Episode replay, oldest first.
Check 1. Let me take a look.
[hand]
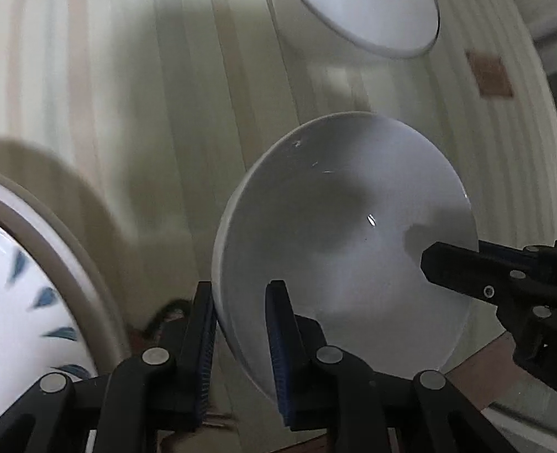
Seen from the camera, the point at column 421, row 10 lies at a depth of 16.8 centimeters.
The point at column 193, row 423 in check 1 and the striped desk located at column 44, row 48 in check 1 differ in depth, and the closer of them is the point at column 193, row 423 in check 1.
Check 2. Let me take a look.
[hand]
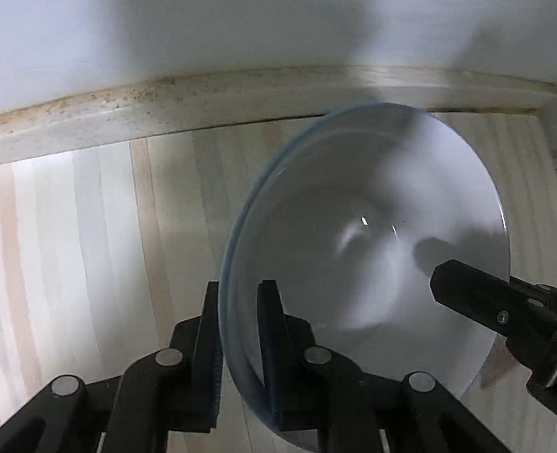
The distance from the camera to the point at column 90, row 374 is 17.8 centimeters.
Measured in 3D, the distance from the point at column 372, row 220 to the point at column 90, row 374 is 19.2 centimeters.
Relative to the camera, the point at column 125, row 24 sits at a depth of 13.2 centimeters.
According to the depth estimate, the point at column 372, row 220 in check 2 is 15.9 centimeters from the camera.
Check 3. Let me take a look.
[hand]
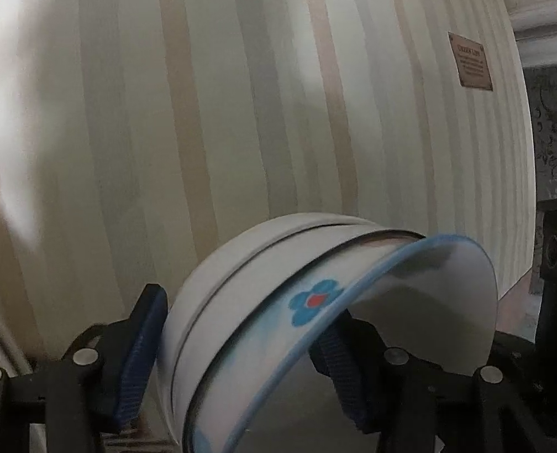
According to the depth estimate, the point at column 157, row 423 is 15.5 centimeters from the camera.
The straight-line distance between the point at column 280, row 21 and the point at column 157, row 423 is 22.7 centimeters.
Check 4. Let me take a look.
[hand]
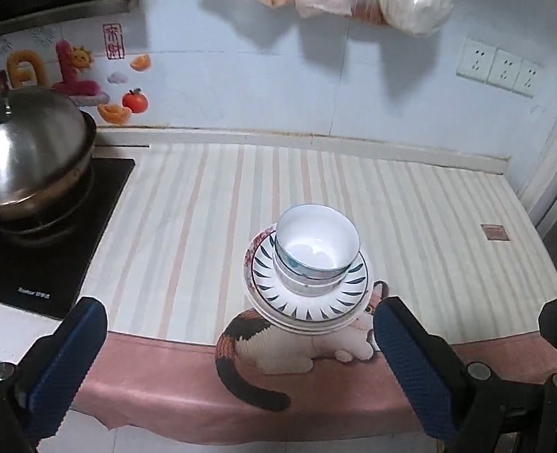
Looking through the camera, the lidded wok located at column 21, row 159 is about 39.1 centimeters away.
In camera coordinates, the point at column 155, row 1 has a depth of 49.2 centimeters.
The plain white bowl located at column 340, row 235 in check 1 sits 16.4 centimeters from the camera.
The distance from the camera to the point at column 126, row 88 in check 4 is 63.1 centimeters.
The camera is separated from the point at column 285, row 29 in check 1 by 19.8 centimeters.
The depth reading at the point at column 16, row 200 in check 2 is 17.6 centimeters.
